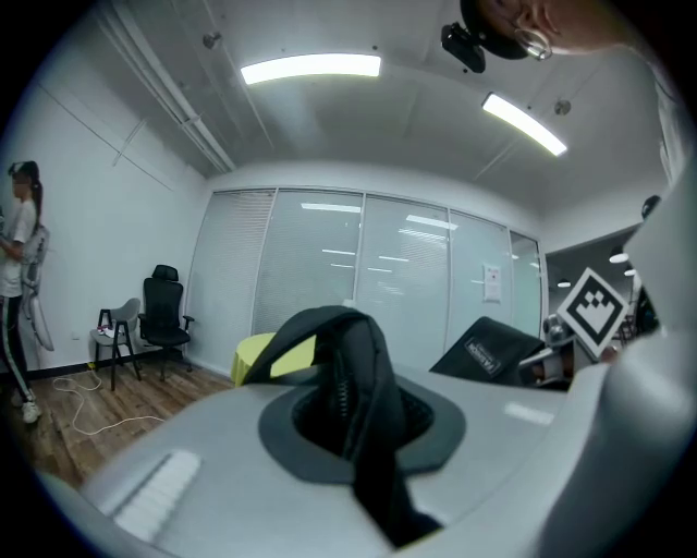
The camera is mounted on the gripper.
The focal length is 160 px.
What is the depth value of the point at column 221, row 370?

~155 centimeters

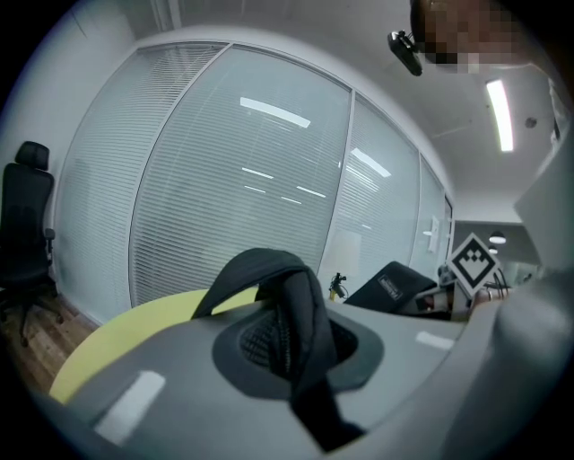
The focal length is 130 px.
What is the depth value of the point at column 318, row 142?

~74 centimeters

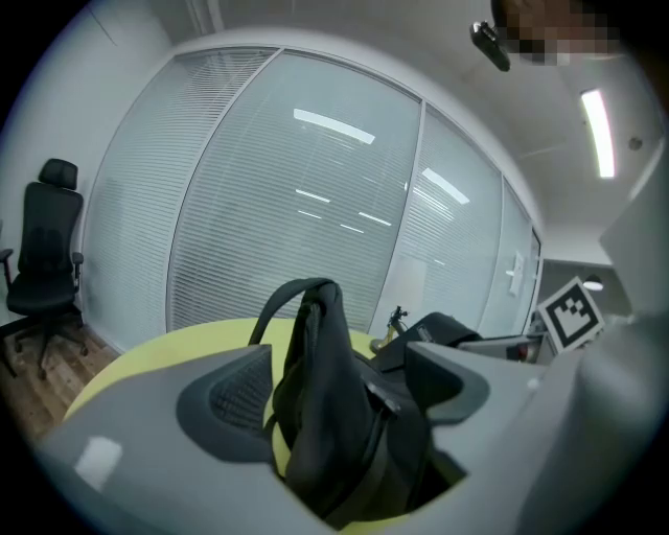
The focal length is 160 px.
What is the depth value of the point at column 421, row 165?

~80 centimeters

